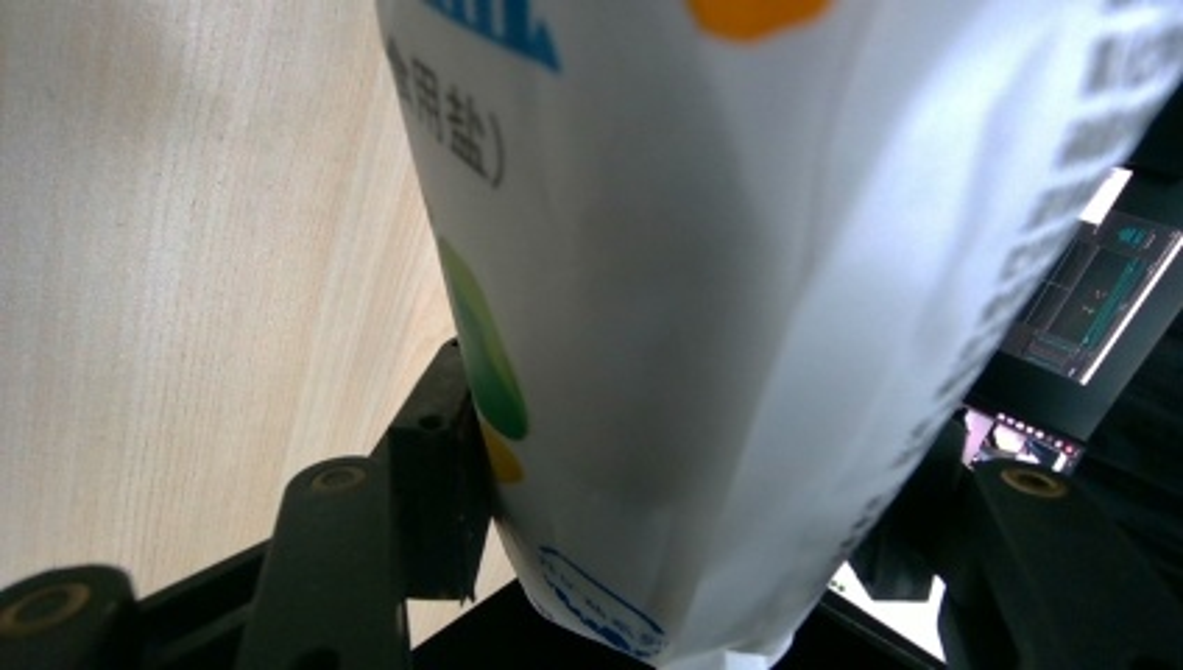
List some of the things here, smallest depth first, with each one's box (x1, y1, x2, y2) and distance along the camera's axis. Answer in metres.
- computer monitor: [965, 165, 1183, 447]; 0.763 m
- computer monitor: [960, 408, 1085, 475]; 0.894 m

